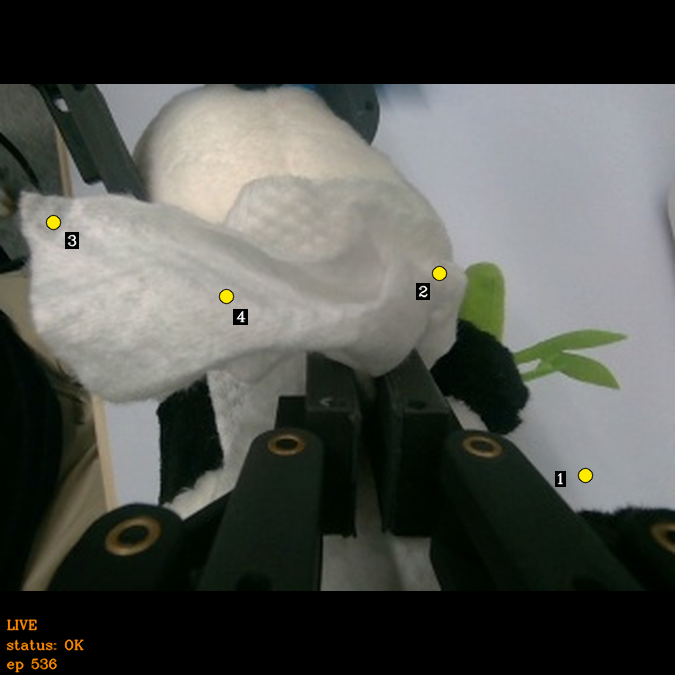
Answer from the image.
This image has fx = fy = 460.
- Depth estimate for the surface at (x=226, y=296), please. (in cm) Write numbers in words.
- Eight centimetres.
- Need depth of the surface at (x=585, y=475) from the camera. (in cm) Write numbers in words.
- Twenty-three centimetres.
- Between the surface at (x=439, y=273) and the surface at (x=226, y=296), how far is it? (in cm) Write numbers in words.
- Five centimetres.
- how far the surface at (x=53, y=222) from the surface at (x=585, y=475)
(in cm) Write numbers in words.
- Twenty-five centimetres.
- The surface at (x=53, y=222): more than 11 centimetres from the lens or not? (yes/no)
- No.
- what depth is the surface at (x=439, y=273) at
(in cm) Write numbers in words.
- Ten centimetres.
